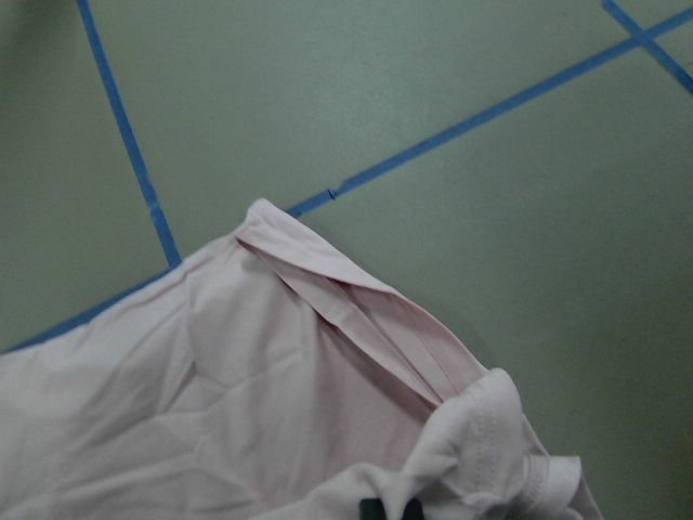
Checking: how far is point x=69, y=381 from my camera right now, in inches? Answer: Approximately 13.5 inches.
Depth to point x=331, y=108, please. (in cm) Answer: About 40.4 centimetres from the camera.
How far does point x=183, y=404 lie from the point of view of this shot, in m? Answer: I'd say 0.326 metres.
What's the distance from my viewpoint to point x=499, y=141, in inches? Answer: 14.6 inches, roughly.
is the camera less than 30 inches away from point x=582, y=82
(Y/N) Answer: Y
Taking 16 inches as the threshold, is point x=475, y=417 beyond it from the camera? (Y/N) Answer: N
